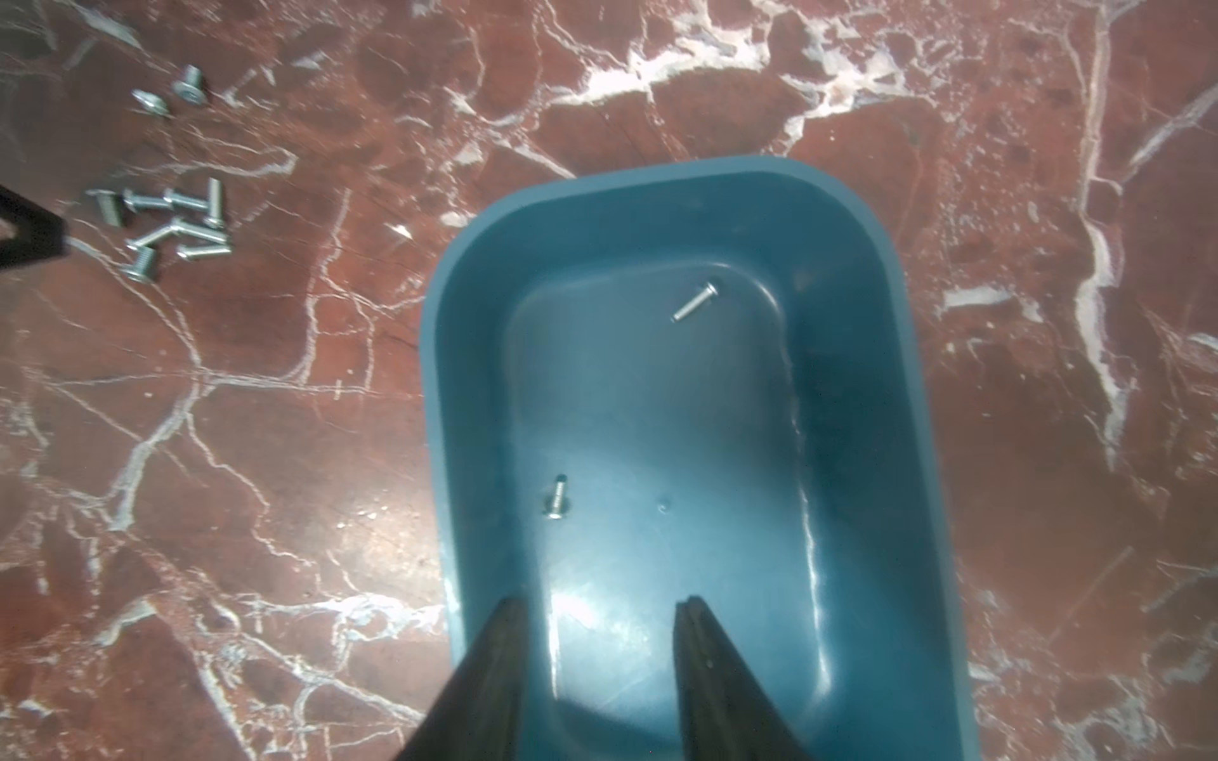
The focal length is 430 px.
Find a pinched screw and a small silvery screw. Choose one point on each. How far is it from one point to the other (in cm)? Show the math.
Pinched screw: at (141, 271), depth ~ 20.7 cm
Small silvery screw: at (708, 292), depth ~ 20.7 cm
Difference in the image plane ~ 27.5 cm
Depth difference = 20.7 - 20.7 = 0.0 cm
Straight-line distance = sqrt(difference in the image plane**2 + depth difference**2) = sqrt(27.5**2 + 0.0**2) = 27.5 cm
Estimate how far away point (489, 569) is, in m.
0.168
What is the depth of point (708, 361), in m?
0.207
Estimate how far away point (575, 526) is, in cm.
20.4
